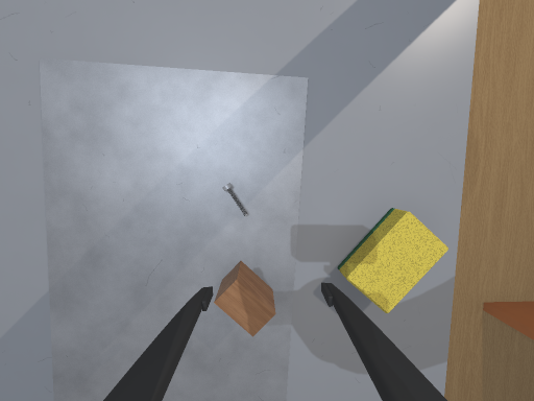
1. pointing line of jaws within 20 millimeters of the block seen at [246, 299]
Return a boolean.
False
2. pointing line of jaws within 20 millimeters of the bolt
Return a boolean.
False
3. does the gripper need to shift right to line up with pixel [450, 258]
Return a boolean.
True
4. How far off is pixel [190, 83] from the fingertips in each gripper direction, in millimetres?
Looks like 75 millimeters left, 158 millimeters up and 113 millimeters forward.
